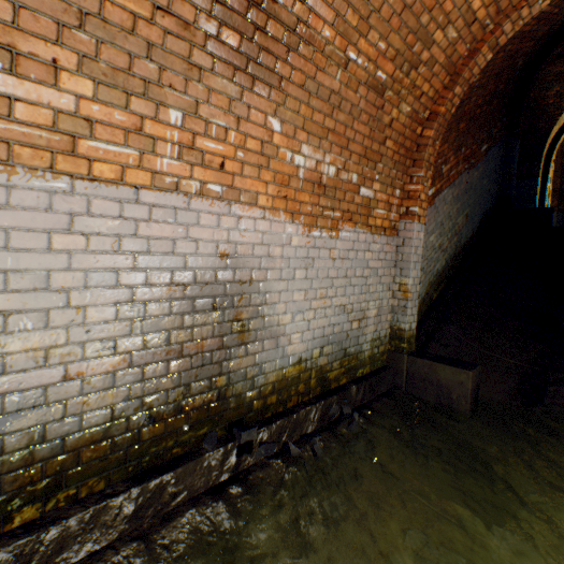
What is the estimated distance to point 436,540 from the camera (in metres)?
2.43

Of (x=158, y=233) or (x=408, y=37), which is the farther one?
(x=408, y=37)

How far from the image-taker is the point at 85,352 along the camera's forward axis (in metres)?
1.80

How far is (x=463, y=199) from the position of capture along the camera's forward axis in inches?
227

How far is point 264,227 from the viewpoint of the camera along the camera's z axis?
2563 millimetres

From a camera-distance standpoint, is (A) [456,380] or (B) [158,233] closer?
(B) [158,233]

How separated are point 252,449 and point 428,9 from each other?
12.6 ft

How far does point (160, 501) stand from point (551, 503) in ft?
10.6

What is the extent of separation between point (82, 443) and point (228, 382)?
0.93 meters

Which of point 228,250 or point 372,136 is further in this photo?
point 372,136

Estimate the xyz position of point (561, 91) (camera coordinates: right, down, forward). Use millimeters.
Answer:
(8114, -5536, 9484)

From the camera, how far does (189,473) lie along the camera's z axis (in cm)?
223

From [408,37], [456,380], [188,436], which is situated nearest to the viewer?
[188,436]

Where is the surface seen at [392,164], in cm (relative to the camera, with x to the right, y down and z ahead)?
(123, -131, 372)

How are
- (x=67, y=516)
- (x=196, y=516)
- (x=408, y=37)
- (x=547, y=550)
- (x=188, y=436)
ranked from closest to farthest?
(x=67, y=516)
(x=196, y=516)
(x=188, y=436)
(x=547, y=550)
(x=408, y=37)

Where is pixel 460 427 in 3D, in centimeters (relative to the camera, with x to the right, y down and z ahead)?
(195, 157, 381)

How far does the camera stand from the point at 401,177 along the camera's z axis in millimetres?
3919

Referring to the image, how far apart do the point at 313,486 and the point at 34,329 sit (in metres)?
2.09

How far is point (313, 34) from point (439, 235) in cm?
369

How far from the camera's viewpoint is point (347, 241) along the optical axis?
336 cm

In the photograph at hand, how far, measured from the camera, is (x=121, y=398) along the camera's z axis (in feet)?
6.47

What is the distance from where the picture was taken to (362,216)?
3.49 metres

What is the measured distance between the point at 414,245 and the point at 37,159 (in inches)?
142
